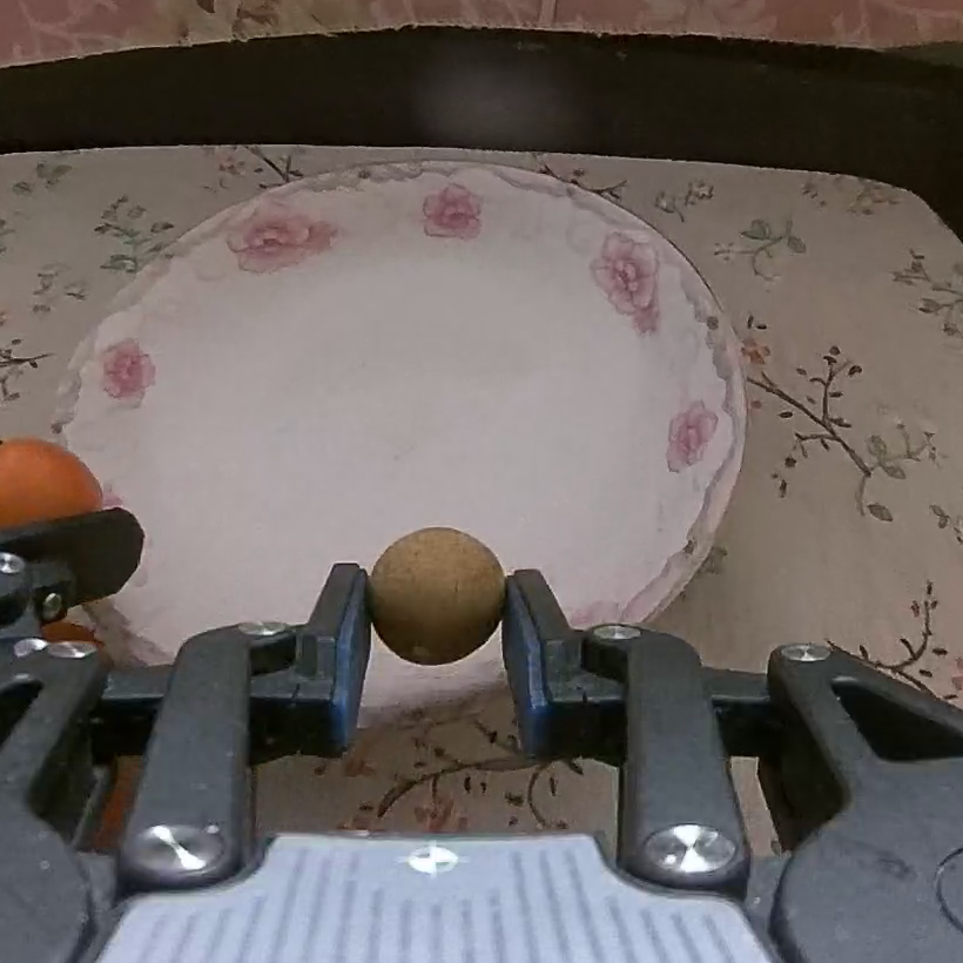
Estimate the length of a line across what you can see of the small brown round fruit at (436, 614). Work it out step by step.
True span ≈ 2.3 cm
Opposite edges: (436, 527), (436, 664)
Span in pixels = 664 − 527 = 137 px
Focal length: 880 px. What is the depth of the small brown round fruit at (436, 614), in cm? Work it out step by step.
Depth = focal length × true span / span in pixels = 880 × 2.3 / 137 = 14.8 cm
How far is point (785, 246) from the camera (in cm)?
28.4
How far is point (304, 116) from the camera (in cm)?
33.8
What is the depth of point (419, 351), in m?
0.26
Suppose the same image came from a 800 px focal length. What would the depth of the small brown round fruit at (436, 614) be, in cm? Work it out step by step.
Depth = focal length × true span / span in pixels = 800 × 2.3 / 137 = 13.4 cm
